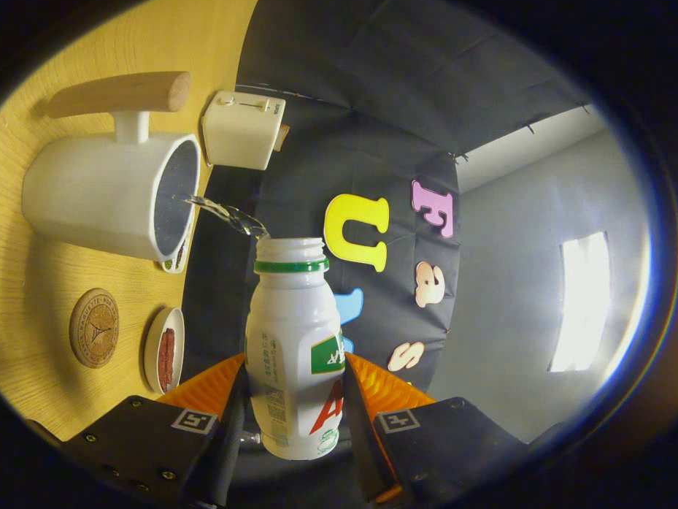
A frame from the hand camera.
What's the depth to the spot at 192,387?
I'd say 3.1 inches.
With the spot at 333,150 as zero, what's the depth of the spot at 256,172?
Close to -4.3 inches.
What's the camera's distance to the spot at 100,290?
I'd say 5.2 inches.
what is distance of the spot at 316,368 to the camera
Looks like 3.9 inches.
